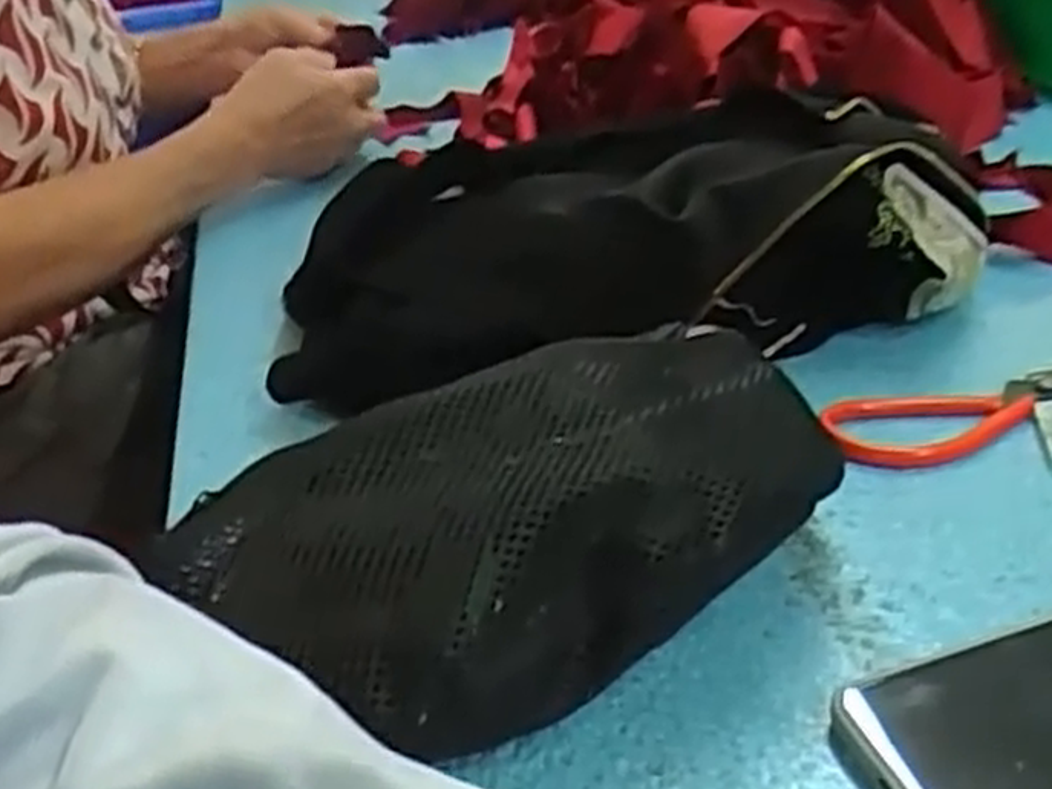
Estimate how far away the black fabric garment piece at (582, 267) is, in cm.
58.1
